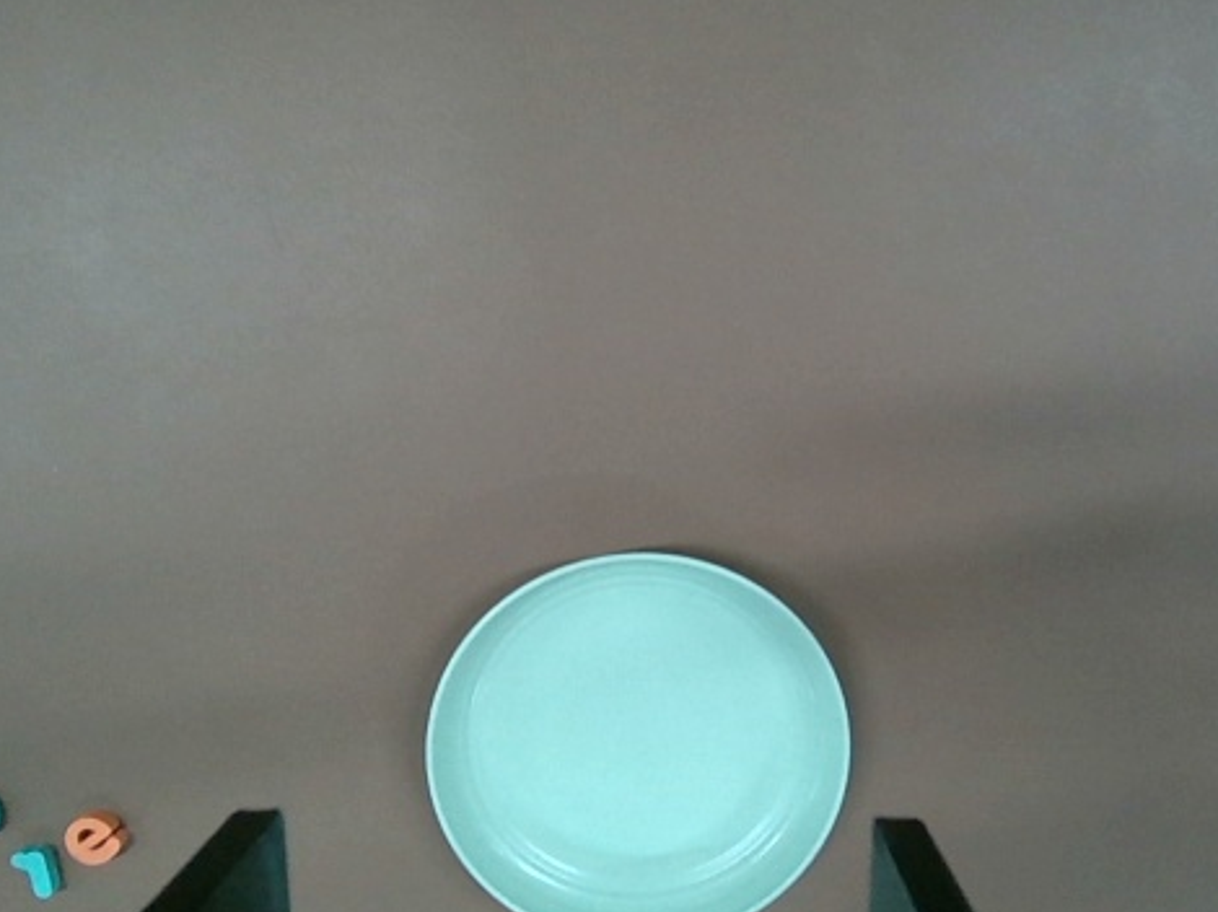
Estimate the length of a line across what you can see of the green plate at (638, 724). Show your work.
Real size ≈ 19.7 cm
Edge pixels: (428, 750), (848, 750)
Size in pixels = 848 - 428 = 420 px
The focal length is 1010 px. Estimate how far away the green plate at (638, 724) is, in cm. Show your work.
Depth = focal length × real size / size in pixels = 1010 × 19.7 / 420 = 47.4 cm
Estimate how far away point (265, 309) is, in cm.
45.3
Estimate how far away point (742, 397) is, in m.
0.46
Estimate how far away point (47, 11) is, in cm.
42.8
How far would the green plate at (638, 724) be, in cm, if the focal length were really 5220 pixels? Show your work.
Depth = focal length × real size / size in pixels = 5220 × 19.7 / 420 = 244.8 cm
